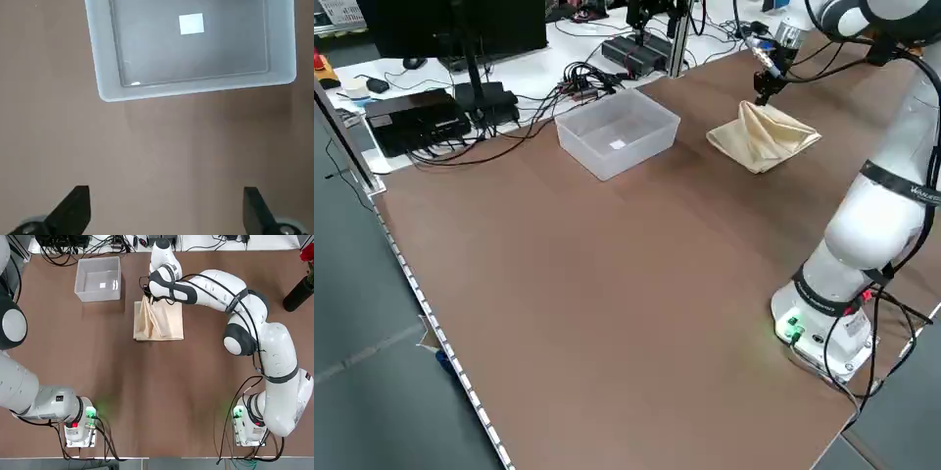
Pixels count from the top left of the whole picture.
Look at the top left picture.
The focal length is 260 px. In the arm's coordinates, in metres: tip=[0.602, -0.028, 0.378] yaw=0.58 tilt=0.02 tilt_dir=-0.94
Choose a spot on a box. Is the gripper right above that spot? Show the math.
Box: pixel (187, 21)
Where the gripper would land: (180, 104)
Gap right in the picture ≈ 0.014 m
Gap up in the picture ≈ 0.163 m
Picture right, in the arm's axes = (cos(yaw), sin(yaw)) = (cos(0.58), sin(0.58)) = (0.836, 0.548)
Picture up, in the arm's axes = (-sin(yaw), cos(yaw)) = (-0.548, 0.836)
Move = gap right × picture right + gap up × picture up = 0.014 × (0.836, 0.548) + 0.163 × (-0.548, 0.836) = (-0.078, 0.144) m
New position = tip + move = (0.602, -0.028) + (-0.078, 0.144) = (0.524, 0.116) m
Length of the move = √((-0.078)² + 0.144²) = 0.164 m
Lined up (within 0.02 m)? 0.164 ≥ 0.02, so no
